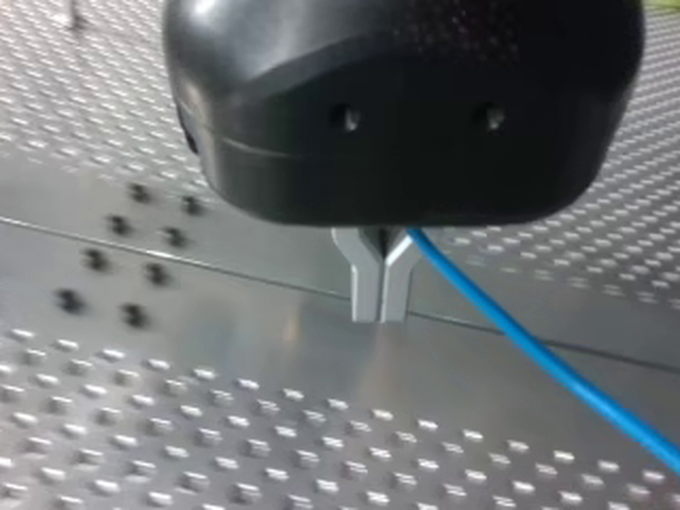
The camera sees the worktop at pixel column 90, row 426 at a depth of 10 inches.
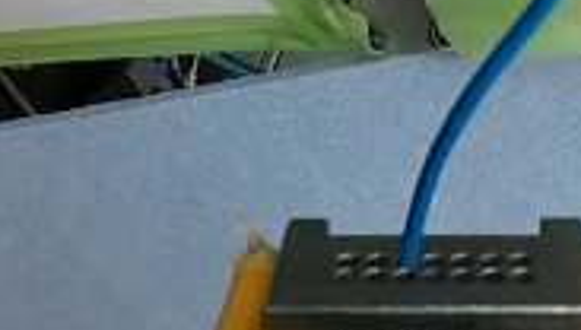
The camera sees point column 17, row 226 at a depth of 22 inches.
